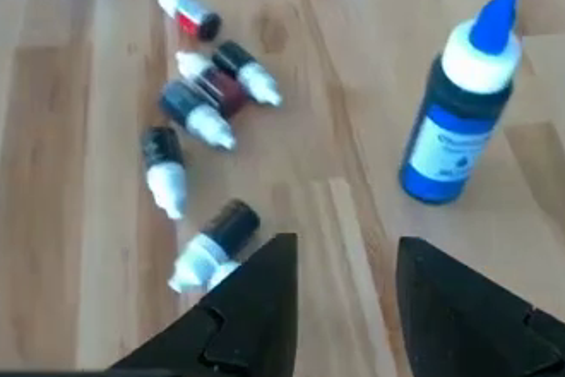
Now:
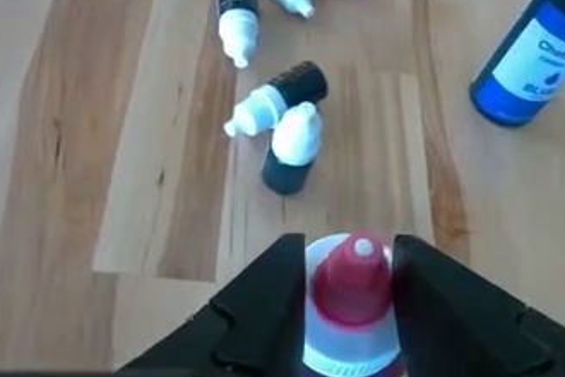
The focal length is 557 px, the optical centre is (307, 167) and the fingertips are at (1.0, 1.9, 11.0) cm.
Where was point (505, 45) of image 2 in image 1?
[413, 137]
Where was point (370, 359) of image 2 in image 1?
out of view
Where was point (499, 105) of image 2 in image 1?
[425, 188]
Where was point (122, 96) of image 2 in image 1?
[72, 277]
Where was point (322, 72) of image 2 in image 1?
[251, 208]
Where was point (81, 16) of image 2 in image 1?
[21, 205]
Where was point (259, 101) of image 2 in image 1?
[196, 255]
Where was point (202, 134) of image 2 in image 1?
[152, 292]
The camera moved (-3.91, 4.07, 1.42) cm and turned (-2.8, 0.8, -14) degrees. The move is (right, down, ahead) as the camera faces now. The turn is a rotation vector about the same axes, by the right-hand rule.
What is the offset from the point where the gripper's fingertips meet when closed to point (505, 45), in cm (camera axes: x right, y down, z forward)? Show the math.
Same point in image 1: (413, 137)
Lens distortion: small
Corrected for the turn = (413, 137) rotated by (2.8, -0.8, 14) degrees = (413, 136)
Disparity in x = 413 − 505 = -92 px
Pixels from centre = 413 − 307 = 106 px
Depth = (focal length × move right − pixels from centre × move ahead) / disparity = (557 × (-3.91) − 106 × 1.42) / (-92) = (-2177.87 − 150.52) / (-92) = -2328.39 / (-92) = 25.3 cm
Right of the camera = (x − centre x) × depth / focal length = (505 − 307) × 25.3 / 557 = 9.0 cm
Down from the camera = (y − centre y) × depth / focal length = (45 − 167) × 25.3 / 557 = -5.5 cm
Offset = (right, down, depth) − fingertips = (9.0, -5.5, 25.3) − (1.0, 1.9, 11.0) = (8.0, -7.4, 14.3) cm
Would the fingertips close on that exact spot? no
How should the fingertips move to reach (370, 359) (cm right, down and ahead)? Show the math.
Same point in image 1: out of view, so can't triangulate
Depth ≈ 10.9 cm
Right of the camera = (x − centre x) × depth / focal length = (370 − 307) × 10.9 / 557 = 1.2 cm
Down from the camera = (y − centre y) × depth / focal length = (359 − 167) × 10.9 / 557 = 3.8 cm
Offset = (right, down, depth) − fingertips = (1.2, 3.8, 10.9) − (1.0, 1.9, 11.0) = (0.2, 1.9, -0.1) cm
Would the fingertips close on that exact spot? maybe
